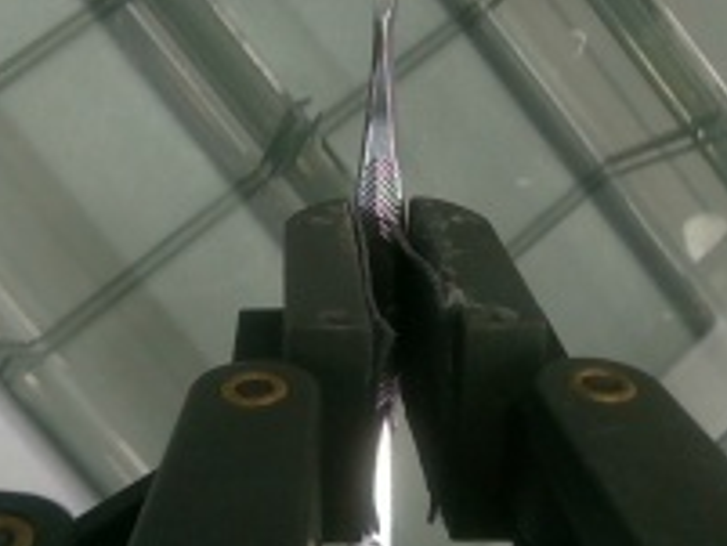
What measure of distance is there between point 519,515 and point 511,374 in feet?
0.05

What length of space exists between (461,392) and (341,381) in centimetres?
1.2

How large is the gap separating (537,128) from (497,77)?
1.5cm

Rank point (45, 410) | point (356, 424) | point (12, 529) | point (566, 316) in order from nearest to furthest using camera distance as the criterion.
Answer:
point (12, 529) < point (356, 424) < point (45, 410) < point (566, 316)

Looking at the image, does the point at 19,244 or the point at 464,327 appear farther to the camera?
the point at 19,244

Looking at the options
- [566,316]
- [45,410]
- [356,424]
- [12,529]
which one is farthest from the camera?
[566,316]

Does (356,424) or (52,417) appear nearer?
(356,424)

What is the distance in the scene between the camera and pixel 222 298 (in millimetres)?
165

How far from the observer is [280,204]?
169mm

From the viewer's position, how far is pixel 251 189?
0.552 feet

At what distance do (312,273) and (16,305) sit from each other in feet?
0.30

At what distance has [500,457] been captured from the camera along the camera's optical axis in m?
0.08

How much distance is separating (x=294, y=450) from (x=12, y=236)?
0.11 metres

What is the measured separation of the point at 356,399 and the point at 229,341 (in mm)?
90

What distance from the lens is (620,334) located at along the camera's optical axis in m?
0.19

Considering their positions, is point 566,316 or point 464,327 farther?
point 566,316

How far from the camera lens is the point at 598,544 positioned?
0.204ft

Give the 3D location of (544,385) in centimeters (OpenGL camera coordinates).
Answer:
(1.7, -1.1, -7.6)

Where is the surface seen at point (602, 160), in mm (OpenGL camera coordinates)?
(56, 26, -188)

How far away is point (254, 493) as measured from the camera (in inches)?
2.40

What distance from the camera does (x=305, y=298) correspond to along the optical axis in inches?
3.35

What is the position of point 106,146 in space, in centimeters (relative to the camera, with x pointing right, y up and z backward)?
(-5.4, 2.6, -16.2)

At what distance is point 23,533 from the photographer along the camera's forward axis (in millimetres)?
59
